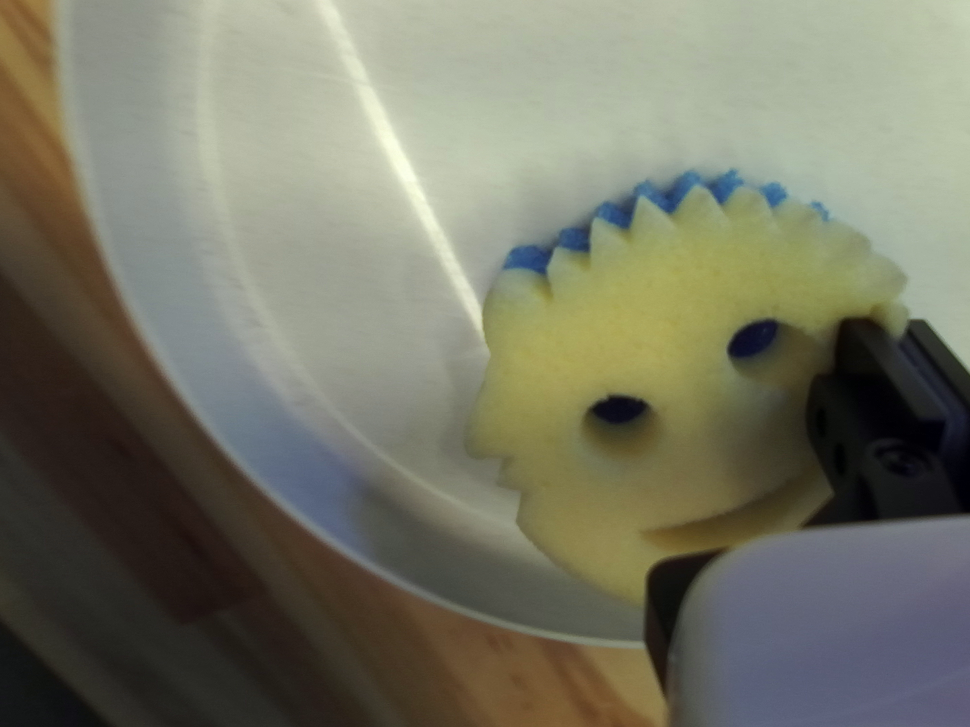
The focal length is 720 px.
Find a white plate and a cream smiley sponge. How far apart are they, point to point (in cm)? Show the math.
White plate: at (331, 145), depth ≈ 17.0 cm
Cream smiley sponge: at (659, 322), depth ≈ 15.2 cm
Offset in the image plane ≈ 8.7 cm
Depth offset = 17.0 − 15.2 = 1.8 cm
Total distance = √(offset in the image plane² + depth offset²) = √(8.7² + 1.8²) = 8.9 cm
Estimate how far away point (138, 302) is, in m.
0.163
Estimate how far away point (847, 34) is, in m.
0.162
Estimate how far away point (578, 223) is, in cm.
17.9
